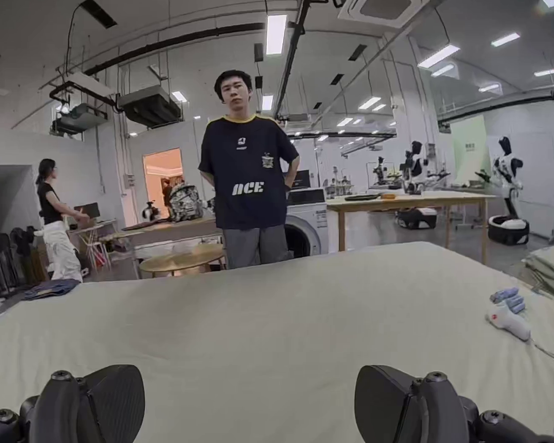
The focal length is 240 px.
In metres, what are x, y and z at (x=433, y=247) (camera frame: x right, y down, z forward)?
(0.715, 0.090, 0.949)

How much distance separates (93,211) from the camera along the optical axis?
450.5cm

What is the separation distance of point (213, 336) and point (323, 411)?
11.84 inches

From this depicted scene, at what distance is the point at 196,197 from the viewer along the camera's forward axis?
1658mm

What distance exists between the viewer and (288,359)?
1.275 feet

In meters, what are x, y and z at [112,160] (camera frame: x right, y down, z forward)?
(-4.067, -1.703, 5.056)

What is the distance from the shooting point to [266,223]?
49.82 inches

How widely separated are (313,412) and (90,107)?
6.423 metres

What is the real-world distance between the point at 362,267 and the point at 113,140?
648.8 cm

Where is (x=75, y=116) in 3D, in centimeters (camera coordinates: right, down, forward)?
(-432.9, -258.9, 378.3)

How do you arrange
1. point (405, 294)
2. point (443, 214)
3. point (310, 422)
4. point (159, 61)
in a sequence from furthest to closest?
point (159, 61) → point (443, 214) → point (405, 294) → point (310, 422)

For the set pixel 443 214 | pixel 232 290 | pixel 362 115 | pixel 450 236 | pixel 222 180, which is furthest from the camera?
pixel 362 115

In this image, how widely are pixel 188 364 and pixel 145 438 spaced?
0.178 metres

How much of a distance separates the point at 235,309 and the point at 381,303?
38.6 cm

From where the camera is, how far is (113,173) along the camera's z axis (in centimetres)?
508.6

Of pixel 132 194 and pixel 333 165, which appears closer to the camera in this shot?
pixel 132 194

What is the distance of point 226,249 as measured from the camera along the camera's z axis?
124.9 centimetres

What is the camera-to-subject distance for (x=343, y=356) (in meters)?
0.381

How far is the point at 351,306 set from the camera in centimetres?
55.7

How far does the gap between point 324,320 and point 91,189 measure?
6.478 m

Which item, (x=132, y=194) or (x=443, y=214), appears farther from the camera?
(x=132, y=194)

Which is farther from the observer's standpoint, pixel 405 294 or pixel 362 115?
pixel 362 115

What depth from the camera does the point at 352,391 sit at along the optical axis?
29.6 cm
